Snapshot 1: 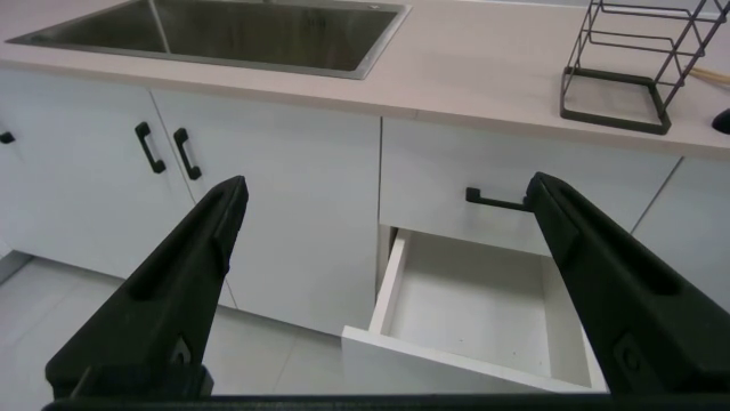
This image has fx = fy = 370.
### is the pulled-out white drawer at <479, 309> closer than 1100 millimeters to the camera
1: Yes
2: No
1

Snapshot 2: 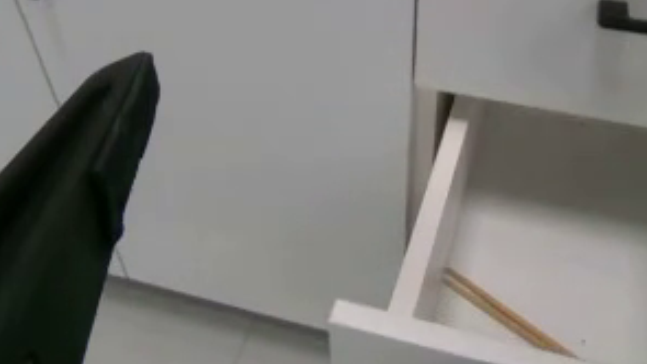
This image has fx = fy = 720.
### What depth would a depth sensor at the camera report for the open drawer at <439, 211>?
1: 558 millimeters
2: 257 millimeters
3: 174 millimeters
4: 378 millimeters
1

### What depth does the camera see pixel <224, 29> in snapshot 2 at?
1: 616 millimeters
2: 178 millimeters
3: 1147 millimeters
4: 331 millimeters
1

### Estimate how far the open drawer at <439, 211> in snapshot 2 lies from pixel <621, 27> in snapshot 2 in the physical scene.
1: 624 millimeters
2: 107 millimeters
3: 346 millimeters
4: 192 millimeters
4

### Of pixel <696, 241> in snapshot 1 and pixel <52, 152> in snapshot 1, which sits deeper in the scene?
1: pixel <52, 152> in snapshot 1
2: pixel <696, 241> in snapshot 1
1

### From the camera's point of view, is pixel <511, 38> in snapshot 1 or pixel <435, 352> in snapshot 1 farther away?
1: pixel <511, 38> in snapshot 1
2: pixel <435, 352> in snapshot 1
1

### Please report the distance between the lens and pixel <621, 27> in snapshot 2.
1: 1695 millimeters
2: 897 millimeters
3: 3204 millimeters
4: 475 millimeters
4

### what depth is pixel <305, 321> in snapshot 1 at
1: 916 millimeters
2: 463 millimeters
1

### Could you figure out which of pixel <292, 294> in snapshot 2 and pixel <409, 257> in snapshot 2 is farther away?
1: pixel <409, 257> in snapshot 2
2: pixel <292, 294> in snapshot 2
2

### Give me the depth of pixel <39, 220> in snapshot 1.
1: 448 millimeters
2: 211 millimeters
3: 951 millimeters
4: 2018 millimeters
3

